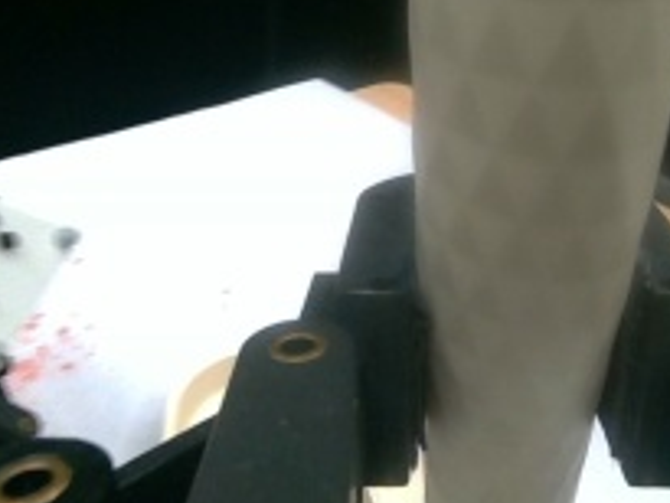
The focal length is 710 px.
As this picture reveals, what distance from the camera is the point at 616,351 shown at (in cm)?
7.9

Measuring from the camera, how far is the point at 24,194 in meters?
0.442

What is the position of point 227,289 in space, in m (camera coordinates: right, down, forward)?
(-0.054, 0.019, 0.382)

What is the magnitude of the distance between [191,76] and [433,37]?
121.9cm

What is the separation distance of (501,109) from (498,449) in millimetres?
44

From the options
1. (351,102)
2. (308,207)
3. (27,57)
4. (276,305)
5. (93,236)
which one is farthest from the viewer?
(27,57)

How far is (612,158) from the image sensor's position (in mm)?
60

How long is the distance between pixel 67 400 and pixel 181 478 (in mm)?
264

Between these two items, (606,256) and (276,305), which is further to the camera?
(276,305)

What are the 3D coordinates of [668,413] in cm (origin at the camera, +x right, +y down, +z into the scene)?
(3.8, 1.8, 7.6)

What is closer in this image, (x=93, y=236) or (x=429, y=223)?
(x=429, y=223)

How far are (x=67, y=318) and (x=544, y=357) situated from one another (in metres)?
0.319

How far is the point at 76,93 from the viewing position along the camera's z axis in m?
1.101

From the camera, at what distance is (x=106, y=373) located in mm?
329

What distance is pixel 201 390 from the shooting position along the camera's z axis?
0.317 m

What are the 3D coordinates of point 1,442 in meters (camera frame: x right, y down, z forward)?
(-0.102, 0.059, 0.240)

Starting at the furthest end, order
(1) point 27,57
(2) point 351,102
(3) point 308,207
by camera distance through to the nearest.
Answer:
(1) point 27,57
(2) point 351,102
(3) point 308,207

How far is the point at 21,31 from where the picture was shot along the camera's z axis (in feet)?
3.300

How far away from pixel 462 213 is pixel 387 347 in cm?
1.9

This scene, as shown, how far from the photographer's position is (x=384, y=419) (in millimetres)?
82

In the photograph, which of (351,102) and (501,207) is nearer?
(501,207)

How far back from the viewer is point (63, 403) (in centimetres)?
31.4
